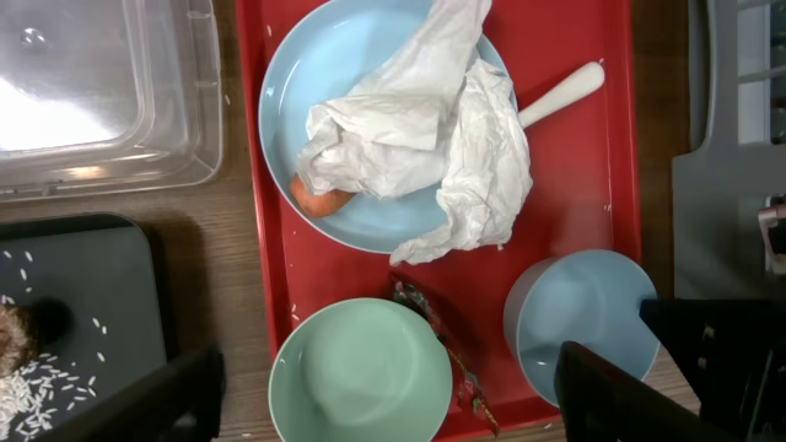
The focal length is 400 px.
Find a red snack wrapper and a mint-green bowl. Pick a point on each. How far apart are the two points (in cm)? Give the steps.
Red snack wrapper: at (402, 292), depth ~ 29.1 cm
Mint-green bowl: at (361, 378), depth ~ 30.1 cm
Difference across the image ~ 7.4 cm
Depth difference = 30.1 - 29.1 = 1.0 cm
Straight-line distance = sqrt(difference across the image**2 + depth difference**2) = sqrt(7.4**2 + 1.0**2) = 7.5 cm
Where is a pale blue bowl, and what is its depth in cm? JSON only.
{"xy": [577, 295], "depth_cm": 32.9}
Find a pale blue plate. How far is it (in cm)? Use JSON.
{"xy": [353, 32], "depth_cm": 28.3}
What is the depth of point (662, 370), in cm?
35.4
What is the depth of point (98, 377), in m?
0.27
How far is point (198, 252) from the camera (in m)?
0.28
